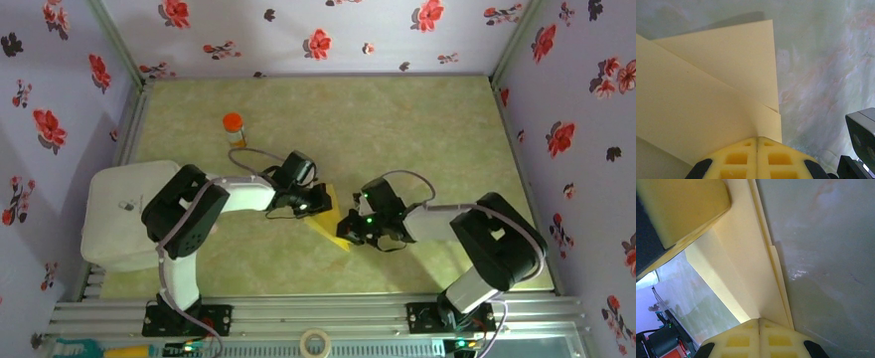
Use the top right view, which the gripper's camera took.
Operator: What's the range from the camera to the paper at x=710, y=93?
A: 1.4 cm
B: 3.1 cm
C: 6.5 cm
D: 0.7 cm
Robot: C
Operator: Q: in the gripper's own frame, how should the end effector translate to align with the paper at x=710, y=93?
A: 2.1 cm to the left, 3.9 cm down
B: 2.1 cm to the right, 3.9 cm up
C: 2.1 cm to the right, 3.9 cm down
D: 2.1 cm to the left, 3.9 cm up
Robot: D
